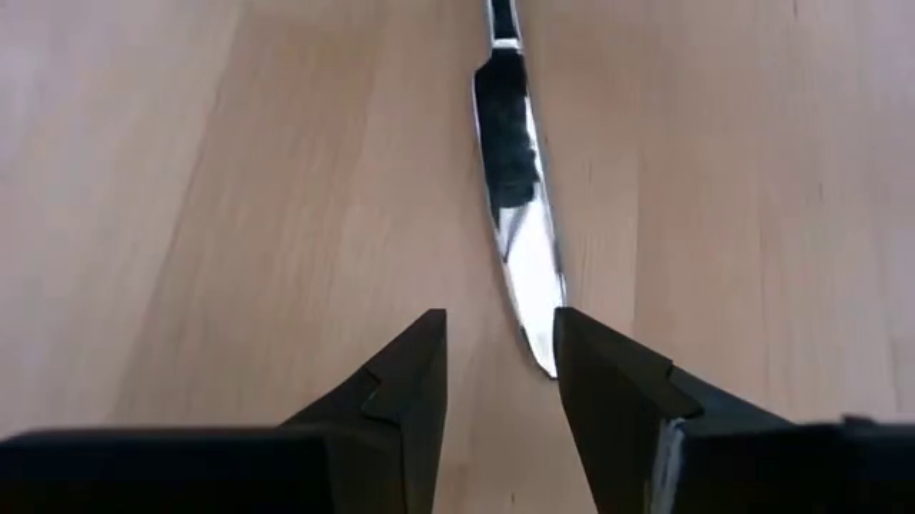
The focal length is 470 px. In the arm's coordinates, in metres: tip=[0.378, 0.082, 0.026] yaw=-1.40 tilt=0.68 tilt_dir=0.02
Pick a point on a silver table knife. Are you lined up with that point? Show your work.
Silver table knife: pixel (506, 130)
Where the gripper would land if lowered vertically: (480, 347)
Offset right in the picture ≈ 0.009 m
Offset up in the picture ≈ 0.070 m
Picture right, in the arm's axes = (cos(yaw), sin(yaw)) = (cos(-1.40), sin(-1.40)) = (0.170, -0.985)
Picture up, in the arm's axes = (-sin(yaw), cos(yaw)) = (0.985, 0.170)
Move = offset right · picture right + offset up · picture up = 0.009 · (0.170, -0.985) + 0.070 · (0.985, 0.170) = (0.070, 0.003) m
New position = tip + move = (0.378, 0.082) + (0.070, 0.003) = (0.448, 0.085) m
Length of the move = √(0.070² + 0.003²) = 0.070 m
Lined up (within 0.02 m)? 0.070 ≥ 0.02, so no
